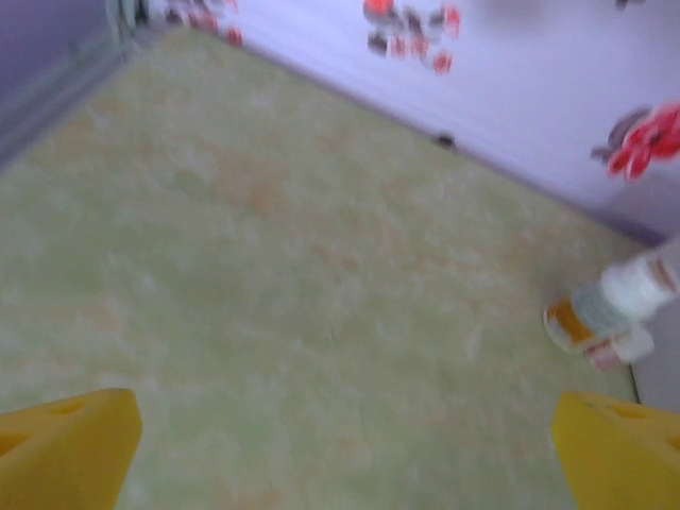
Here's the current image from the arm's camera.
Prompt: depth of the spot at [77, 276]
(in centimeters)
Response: Approx. 28.3 cm

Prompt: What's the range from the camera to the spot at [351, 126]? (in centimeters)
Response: Approx. 47.5 cm

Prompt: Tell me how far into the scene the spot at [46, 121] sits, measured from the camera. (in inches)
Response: Approx. 14.1 in

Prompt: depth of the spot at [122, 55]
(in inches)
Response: Approx. 16.9 in

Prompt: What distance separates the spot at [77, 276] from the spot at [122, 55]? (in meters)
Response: Approx. 0.270 m

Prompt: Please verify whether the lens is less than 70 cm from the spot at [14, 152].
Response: Yes

